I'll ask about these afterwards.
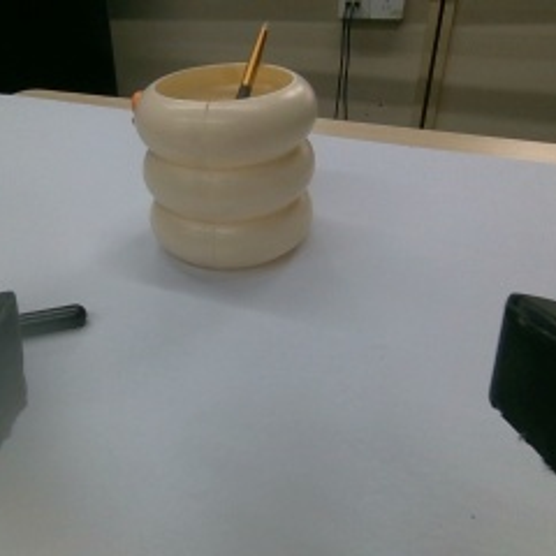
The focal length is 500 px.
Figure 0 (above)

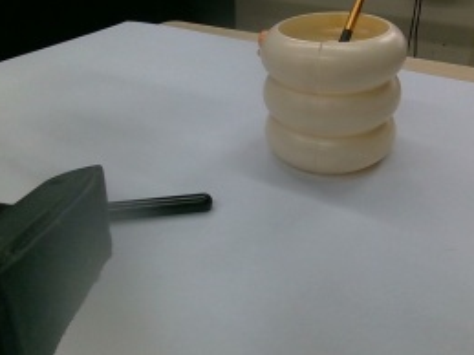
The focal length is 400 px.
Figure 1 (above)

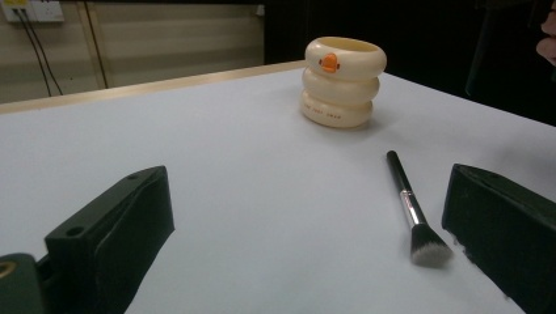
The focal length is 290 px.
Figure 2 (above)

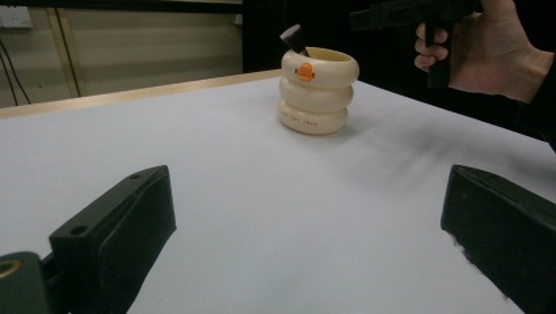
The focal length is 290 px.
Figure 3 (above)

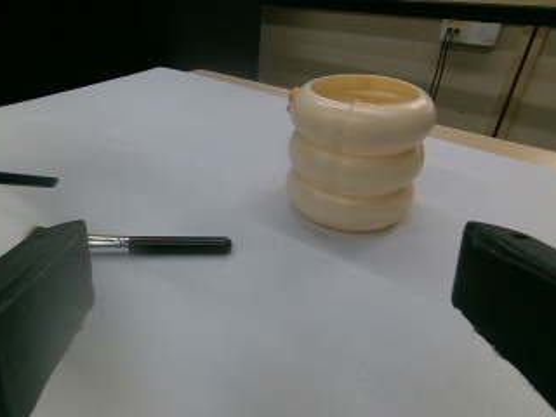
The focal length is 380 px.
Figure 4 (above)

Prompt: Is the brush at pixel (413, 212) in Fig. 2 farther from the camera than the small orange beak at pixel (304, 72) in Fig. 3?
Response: no

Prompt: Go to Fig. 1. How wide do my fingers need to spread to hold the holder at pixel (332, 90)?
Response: 9.5 cm

